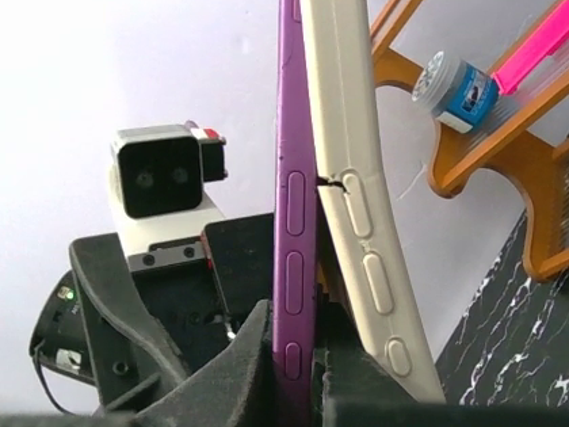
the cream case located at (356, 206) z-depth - 10.3 centimeters.
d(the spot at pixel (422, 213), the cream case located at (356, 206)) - 68.6 centimeters.
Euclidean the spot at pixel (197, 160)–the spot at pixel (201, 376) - 22.4 centimeters.
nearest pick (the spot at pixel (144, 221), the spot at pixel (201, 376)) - The spot at pixel (201, 376).
